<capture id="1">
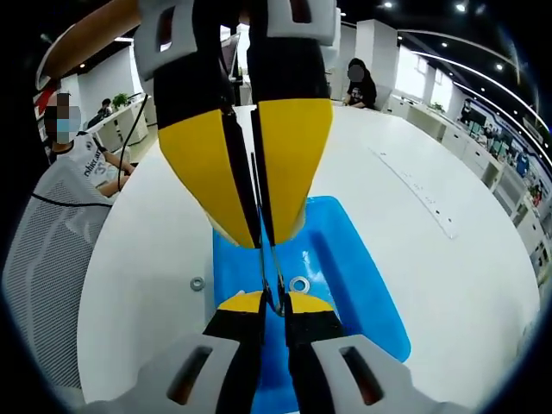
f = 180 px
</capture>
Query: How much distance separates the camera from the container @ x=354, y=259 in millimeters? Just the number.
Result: 145
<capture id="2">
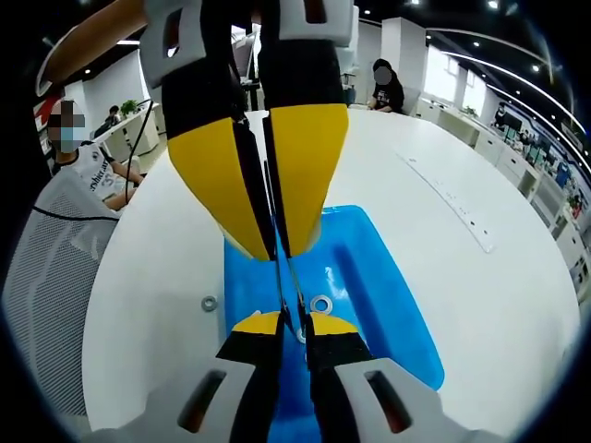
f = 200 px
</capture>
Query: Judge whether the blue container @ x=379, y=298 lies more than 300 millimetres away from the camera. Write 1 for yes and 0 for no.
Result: 0
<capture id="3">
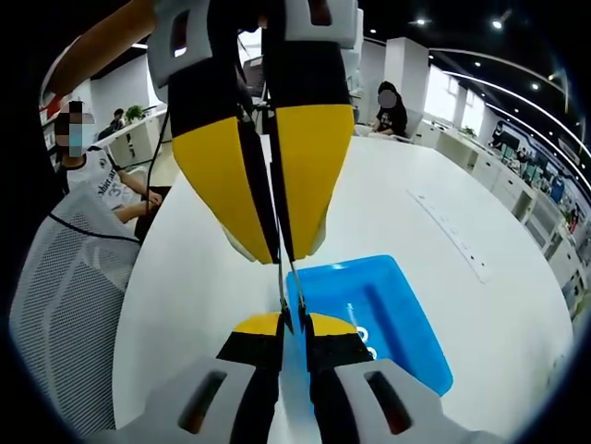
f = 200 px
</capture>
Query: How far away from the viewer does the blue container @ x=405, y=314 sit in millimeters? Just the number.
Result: 165
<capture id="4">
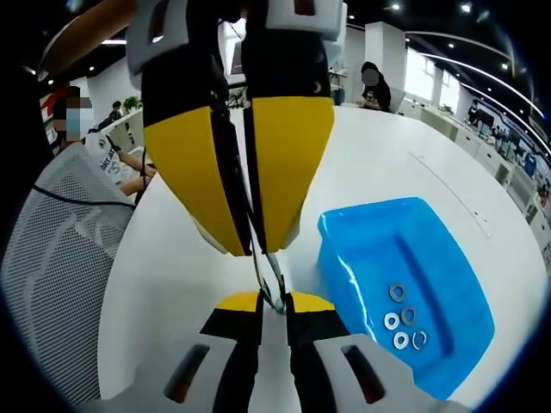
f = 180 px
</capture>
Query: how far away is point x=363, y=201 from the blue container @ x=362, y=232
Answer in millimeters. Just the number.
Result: 84
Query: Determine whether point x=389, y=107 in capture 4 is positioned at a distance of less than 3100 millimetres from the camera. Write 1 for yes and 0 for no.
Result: 1
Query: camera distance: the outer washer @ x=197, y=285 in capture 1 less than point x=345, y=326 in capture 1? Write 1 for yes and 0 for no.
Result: 0
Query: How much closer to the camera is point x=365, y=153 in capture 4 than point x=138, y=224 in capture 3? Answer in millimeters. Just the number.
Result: 274
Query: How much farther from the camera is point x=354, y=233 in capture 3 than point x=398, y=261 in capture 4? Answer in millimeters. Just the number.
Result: 156
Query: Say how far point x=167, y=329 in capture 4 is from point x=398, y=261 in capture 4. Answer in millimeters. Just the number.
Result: 222
